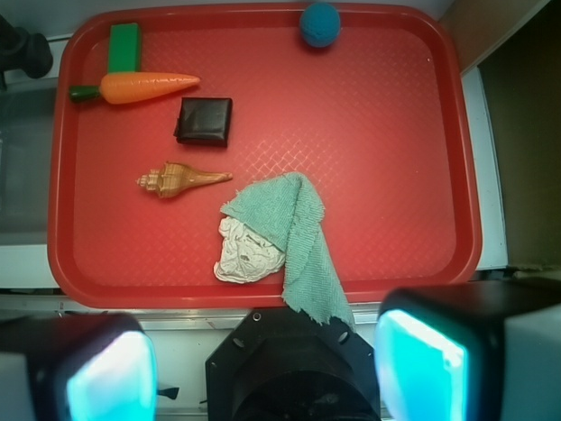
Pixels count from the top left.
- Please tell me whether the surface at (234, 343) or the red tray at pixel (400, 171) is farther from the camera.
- the red tray at pixel (400, 171)
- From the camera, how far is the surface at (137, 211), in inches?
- 10.8 inches
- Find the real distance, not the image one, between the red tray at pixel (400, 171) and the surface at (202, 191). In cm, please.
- 18.9 centimetres
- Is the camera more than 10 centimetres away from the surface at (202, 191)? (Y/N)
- Y
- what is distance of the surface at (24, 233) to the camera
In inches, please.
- 10.7 inches
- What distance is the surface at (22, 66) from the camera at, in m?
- 0.264 metres
